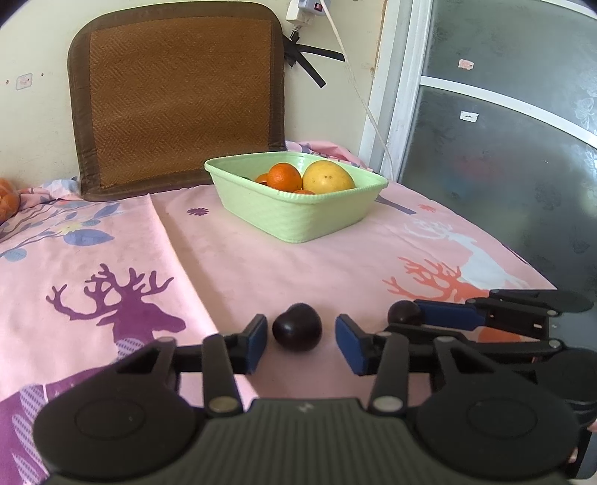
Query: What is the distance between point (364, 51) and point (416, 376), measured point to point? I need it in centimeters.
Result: 68.9 cm
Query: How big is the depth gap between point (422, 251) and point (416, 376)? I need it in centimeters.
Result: 13.7 cm
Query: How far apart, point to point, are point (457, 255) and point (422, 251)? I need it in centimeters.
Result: 5.3 cm
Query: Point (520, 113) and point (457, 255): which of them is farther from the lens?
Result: Point (520, 113)
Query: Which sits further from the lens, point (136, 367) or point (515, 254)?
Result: Point (515, 254)
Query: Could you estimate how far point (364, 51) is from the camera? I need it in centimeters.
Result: 52.9 cm
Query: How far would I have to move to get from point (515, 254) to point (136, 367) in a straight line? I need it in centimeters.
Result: 47.0 cm
